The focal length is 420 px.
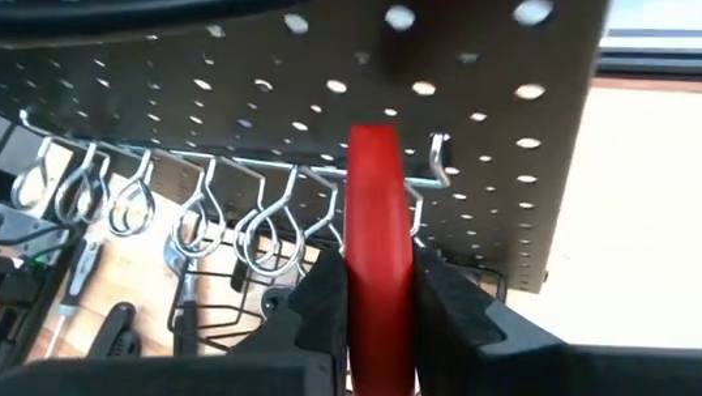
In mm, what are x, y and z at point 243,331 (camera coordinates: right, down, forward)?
(-108, 133, 419)

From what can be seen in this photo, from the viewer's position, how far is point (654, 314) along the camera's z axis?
1.021 feet

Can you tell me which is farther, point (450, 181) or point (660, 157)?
point (660, 157)

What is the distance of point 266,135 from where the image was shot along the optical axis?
162 millimetres

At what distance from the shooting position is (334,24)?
0.306 ft

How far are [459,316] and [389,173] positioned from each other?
4.0 centimetres

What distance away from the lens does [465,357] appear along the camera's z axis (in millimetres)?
62

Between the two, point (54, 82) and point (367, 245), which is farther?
point (54, 82)

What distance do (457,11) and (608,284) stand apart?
12.56 inches

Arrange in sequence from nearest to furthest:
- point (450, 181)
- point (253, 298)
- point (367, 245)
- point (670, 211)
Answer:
1. point (367, 245)
2. point (450, 181)
3. point (670, 211)
4. point (253, 298)

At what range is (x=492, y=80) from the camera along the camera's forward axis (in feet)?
0.320

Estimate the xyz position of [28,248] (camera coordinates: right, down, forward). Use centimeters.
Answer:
(-40.9, 6.4, 51.7)

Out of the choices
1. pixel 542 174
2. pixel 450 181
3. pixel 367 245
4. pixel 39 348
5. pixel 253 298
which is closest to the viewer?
pixel 367 245

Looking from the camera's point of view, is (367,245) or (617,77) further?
(617,77)

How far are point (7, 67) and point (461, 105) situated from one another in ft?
0.588

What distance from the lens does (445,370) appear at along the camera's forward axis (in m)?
0.070

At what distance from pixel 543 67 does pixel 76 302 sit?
1.923 ft

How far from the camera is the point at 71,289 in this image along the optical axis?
0.507 metres

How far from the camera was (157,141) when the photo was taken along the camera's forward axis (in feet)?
0.670

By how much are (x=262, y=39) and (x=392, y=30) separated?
34mm

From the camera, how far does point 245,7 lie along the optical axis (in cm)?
8.3

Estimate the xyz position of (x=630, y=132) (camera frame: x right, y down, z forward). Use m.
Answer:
(0.235, -0.055, 0.357)

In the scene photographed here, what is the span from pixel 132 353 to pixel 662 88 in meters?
0.569
